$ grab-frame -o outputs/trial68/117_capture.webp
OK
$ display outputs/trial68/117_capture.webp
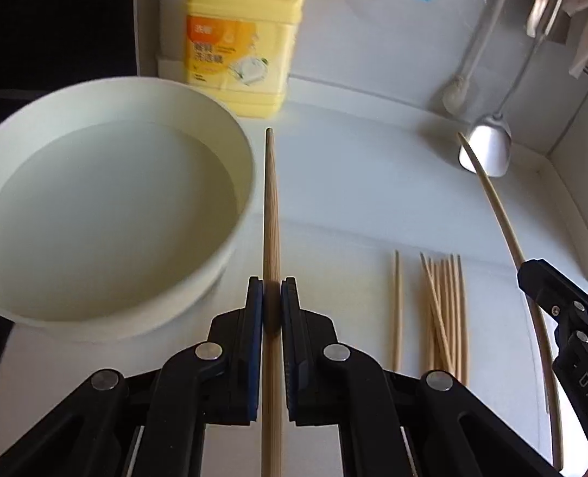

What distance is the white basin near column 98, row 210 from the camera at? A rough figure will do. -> roughly 0.27 m
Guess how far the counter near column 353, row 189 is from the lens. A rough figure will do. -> roughly 0.38 m
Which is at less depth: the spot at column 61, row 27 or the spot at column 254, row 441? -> the spot at column 254, row 441
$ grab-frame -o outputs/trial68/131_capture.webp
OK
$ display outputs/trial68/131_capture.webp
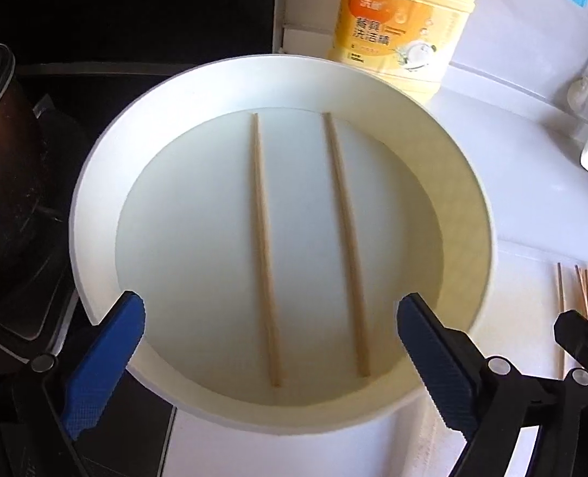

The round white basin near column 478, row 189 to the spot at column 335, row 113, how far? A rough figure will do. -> roughly 0.15 m
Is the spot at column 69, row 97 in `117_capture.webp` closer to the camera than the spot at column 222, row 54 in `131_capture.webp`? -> yes
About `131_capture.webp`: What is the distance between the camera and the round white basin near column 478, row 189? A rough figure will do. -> roughly 0.22 m
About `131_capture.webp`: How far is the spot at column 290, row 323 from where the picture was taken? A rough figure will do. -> roughly 0.22 m
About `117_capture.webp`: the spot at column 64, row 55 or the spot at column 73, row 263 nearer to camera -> the spot at column 73, row 263
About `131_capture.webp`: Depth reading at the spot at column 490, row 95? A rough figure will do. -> roughly 0.39 m
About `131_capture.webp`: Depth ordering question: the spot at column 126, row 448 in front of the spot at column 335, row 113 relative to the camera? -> yes
